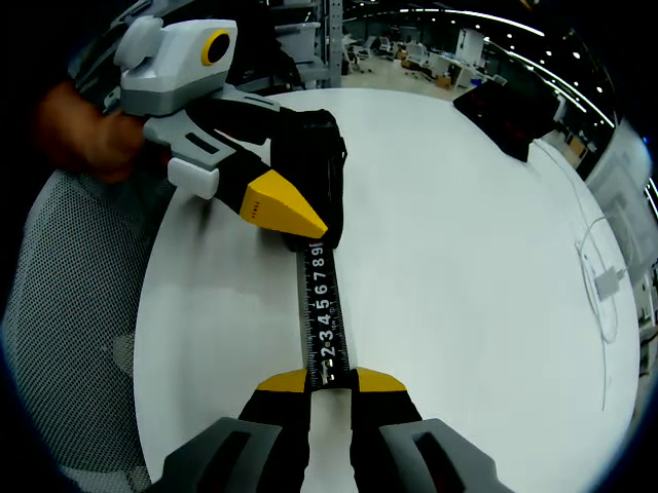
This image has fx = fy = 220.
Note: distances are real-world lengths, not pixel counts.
Give an estimate of the distance between the spot at (151, 237) and the spot at (441, 396). A rough figure will do. Don't use digits.
=> thirty-two centimetres
Say whether the spot at (334, 448) sits closer to the lens than the spot at (151, 237) does. Write 1 for yes and 0 for no.
=> 1
dist the spot at (514, 321) to the spot at (334, 448)? A rough figure will do. Don't use digits.
=> seventeen centimetres
i need the depth for the spot at (240, 252)
A rough figure will do. Don't use digits.
=> seventeen centimetres
Which one's further back, the spot at (441, 396) or the spot at (465, 250)?
=> the spot at (465, 250)
Depth reading at the spot at (514, 321)? A rough figure will do. Don't use digits.
=> thirteen centimetres
